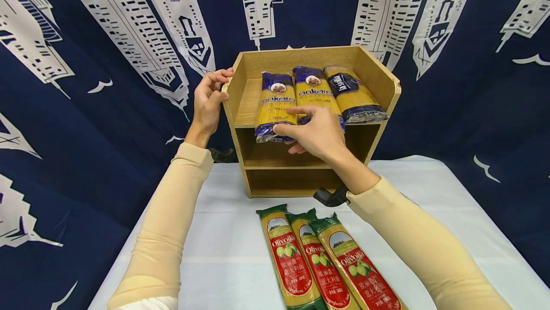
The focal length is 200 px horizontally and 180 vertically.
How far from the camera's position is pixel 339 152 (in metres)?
0.301

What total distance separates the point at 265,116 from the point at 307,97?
0.117m

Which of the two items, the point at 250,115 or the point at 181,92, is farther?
the point at 181,92

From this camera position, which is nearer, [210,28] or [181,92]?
[210,28]

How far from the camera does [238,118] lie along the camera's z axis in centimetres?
44.3

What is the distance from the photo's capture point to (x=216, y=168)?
29.65 inches

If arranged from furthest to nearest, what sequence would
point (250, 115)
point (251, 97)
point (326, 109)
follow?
point (251, 97), point (250, 115), point (326, 109)

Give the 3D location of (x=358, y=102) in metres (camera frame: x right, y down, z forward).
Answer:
(0.176, -0.117, 0.404)

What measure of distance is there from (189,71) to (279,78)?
0.248 metres

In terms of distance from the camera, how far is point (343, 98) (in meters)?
0.432

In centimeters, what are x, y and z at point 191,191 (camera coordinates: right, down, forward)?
(-14.1, 7.1, 36.9)

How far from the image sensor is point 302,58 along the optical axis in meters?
0.551

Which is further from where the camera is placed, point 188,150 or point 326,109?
point 188,150

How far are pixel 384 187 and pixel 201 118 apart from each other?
1.080 ft

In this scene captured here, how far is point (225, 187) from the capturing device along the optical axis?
689mm

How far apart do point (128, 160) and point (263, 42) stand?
53.9cm

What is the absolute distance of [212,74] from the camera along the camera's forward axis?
403 mm

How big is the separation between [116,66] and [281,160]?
516mm

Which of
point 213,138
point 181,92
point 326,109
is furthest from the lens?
point 213,138

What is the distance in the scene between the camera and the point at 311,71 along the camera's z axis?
540 millimetres

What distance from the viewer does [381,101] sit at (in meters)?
0.412

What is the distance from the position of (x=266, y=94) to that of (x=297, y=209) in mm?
371

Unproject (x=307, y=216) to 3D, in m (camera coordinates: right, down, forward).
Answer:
(0.108, 0.190, 0.575)
